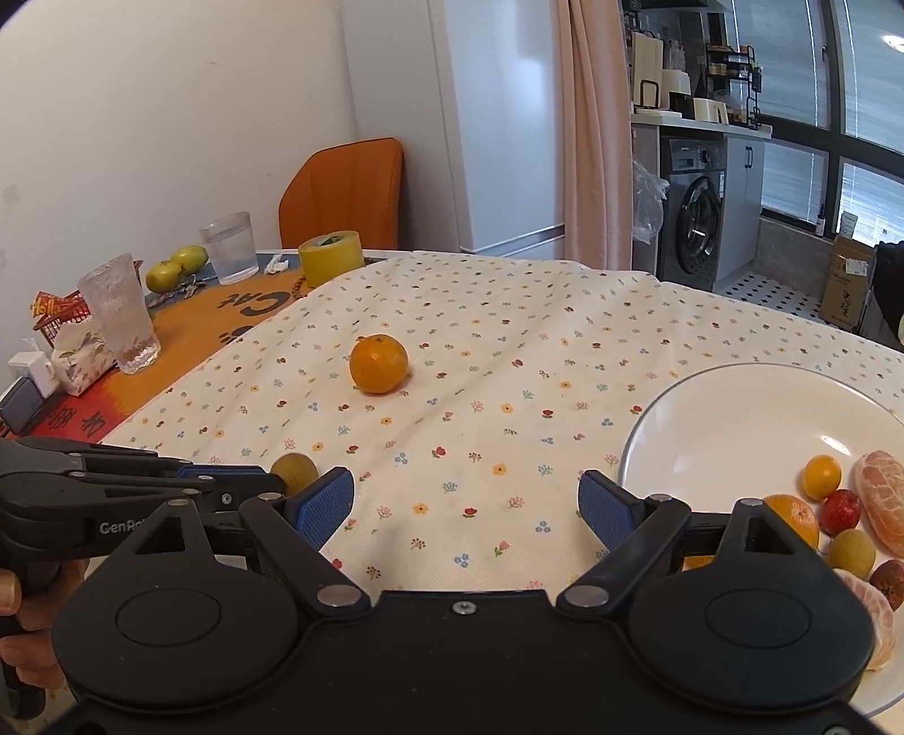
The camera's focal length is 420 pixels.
Is the small orange fruit seen at (378, 360) under 0.06 m wide? Answer yes or no. -> Yes.
The yellow tape roll seen at (327, 256) stays where it is. Does the white fridge seen at (463, 80) need to be moved left or right to reach it? -> Left.
To place the small orange fruit seen at (378, 360) at the white fridge seen at (463, 80), would a person move it down or up in the picture? -> Up.
With the yellow tape roll seen at (327, 256) as the fixed target, is the white fridge seen at (463, 80) moved down or up in the image? -> Down.
Would getting the small orange fruit seen at (378, 360) to the yellow tape roll seen at (327, 256) involve moving it closer to the camera or farther from the camera? -> Farther.
So to get the small orange fruit seen at (378, 360) to the white fridge seen at (463, 80), are we moving it closer to the camera or farther from the camera? -> Farther.
